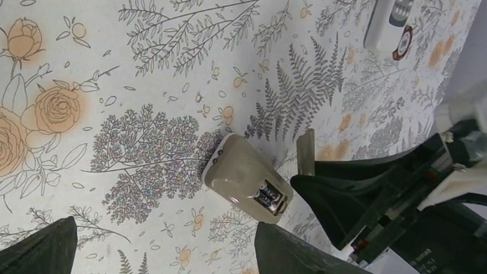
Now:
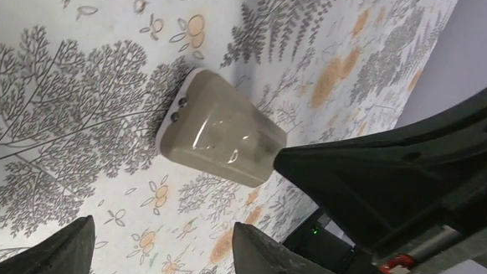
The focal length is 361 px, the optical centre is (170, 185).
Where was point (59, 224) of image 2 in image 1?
[136, 222]
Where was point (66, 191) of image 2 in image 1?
[144, 200]
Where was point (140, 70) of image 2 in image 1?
[195, 133]
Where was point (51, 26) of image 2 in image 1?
[155, 104]
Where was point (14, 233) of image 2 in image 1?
[112, 220]
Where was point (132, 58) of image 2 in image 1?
[191, 125]
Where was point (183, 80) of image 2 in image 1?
[219, 142]
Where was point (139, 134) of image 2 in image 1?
[189, 173]
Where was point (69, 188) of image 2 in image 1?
[146, 198]
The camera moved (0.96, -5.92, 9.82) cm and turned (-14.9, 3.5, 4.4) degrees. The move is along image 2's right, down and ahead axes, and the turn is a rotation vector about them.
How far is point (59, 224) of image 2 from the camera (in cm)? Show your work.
Same point in image 1: (136, 222)
Lens distortion: small
With the camera's turn undone = (136, 222) rotated by (14.9, -3.5, -4.4) degrees = (113, 131)
Shift in y = 131 - 224 = -93 px
Pixels from centre = 131 - 185 = -54 px
Depth = (focal length · move down - pixels from centre · move ahead) / shift = (361 · (-5.92) - (-54) · 9.82) / (-93) = (-2137.12 - (-530.28)) / (-93) = -1606.84 / (-93) = 17.3 cm
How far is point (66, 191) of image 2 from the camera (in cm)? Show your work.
Same point in image 1: (144, 200)
Lens distortion: small
With the camera's turn undone = (144, 200) rotated by (14.9, -3.5, -4.4) degrees = (118, 108)
Shift in y = 108 - 191 = -83 px
Pixels from centre = 108 - 185 = -77 px
Depth = (focal length · move down - pixels from centre · move ahead) / shift = (361 · (-5.92) - (-77) · 9.82) / (-83) = (-2137.12 - (-756.14)) / (-83) = -1380.98 / (-83) = 16.6 cm
